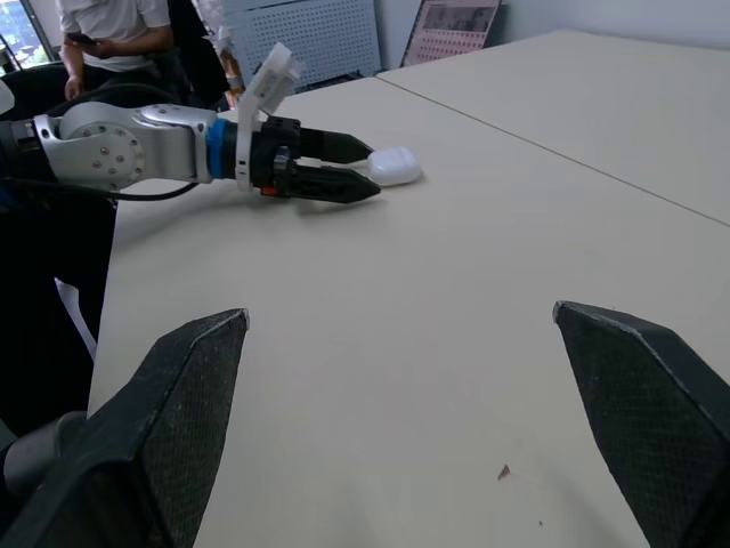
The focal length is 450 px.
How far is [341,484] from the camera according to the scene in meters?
0.187

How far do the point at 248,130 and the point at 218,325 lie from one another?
0.315 metres

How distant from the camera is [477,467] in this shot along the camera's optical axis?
18.4cm

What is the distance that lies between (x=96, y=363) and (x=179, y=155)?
0.180 m

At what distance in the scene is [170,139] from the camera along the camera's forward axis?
358 mm

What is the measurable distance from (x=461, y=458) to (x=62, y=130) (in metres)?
0.364

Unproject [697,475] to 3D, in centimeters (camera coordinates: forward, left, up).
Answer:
(6.0, -4.5, -2.7)

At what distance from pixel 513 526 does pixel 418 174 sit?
308 millimetres

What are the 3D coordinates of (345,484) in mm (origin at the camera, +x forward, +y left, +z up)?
(187, 10, -89)

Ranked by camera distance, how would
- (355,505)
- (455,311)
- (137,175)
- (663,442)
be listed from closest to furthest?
(663,442), (355,505), (455,311), (137,175)

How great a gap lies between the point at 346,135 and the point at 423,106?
0.207 meters

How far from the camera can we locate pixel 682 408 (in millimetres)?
62

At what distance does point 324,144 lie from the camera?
42.2 centimetres

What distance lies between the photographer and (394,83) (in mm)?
700

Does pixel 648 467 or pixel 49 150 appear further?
pixel 49 150

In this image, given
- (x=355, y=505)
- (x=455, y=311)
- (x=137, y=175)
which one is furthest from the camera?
(x=137, y=175)

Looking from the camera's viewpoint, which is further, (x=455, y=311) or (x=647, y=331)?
(x=455, y=311)

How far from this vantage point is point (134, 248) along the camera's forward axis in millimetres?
373

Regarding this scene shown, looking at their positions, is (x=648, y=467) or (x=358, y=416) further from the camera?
(x=358, y=416)

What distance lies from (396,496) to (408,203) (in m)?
0.247

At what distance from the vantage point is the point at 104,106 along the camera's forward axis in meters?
0.346

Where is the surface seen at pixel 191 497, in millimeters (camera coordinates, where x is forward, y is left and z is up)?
(69, 28, -35)

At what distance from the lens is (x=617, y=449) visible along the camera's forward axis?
0.261ft
